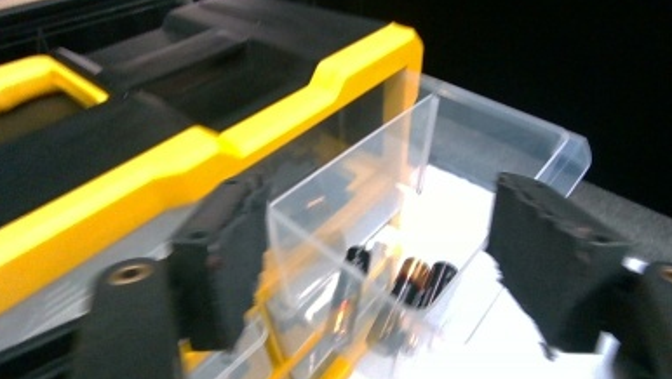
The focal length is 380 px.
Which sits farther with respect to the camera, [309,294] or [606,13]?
[606,13]

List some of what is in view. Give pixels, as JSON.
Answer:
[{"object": "pulled-out clear drawer", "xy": [429, 206]}]

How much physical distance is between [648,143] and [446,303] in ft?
4.10

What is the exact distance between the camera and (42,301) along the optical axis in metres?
0.11

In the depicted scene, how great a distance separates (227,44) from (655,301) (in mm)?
198

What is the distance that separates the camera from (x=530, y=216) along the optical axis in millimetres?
84

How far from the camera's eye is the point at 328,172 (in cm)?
15.7

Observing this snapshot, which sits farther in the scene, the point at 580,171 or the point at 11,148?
the point at 580,171

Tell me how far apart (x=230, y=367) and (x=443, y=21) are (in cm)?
128.8

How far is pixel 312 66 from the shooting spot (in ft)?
0.58

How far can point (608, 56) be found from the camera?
37.96 inches

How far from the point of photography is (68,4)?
2.866 feet

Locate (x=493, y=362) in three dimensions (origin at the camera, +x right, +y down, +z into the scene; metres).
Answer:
(0.158, 0.173, 0.374)

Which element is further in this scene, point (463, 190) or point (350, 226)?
point (463, 190)

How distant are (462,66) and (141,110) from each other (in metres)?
1.31

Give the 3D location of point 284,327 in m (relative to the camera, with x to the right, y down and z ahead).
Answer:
(-0.033, 0.089, 0.242)

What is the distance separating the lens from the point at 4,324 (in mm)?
107

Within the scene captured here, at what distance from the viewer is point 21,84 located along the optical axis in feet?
0.62
